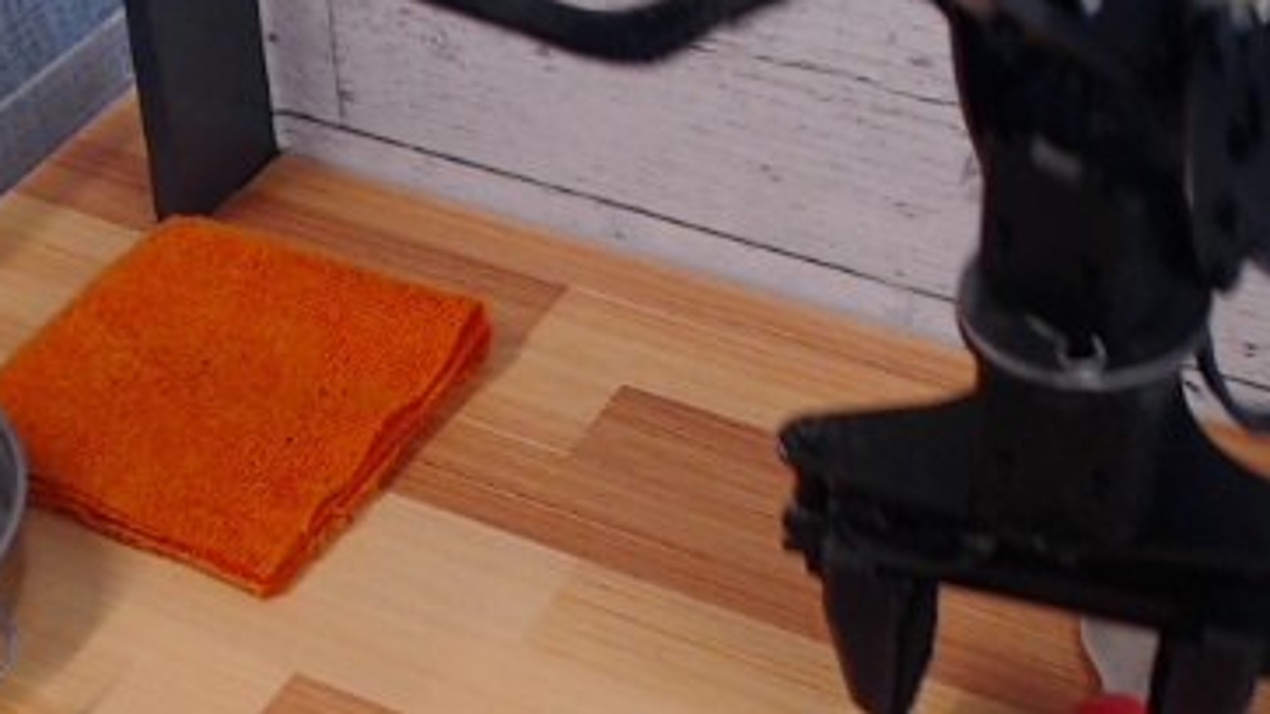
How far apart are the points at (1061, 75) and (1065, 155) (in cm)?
2.0
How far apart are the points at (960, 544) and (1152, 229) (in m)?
0.09
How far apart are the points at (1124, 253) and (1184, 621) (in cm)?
8.7
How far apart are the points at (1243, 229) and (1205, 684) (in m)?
0.09
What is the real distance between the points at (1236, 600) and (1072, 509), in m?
0.04
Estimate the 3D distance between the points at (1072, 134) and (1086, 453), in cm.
5.9
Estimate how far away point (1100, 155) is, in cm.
31.0
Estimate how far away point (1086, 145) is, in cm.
31.2
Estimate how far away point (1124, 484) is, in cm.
35.4
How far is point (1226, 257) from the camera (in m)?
0.32
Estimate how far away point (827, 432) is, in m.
0.39
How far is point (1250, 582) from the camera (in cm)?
37.1
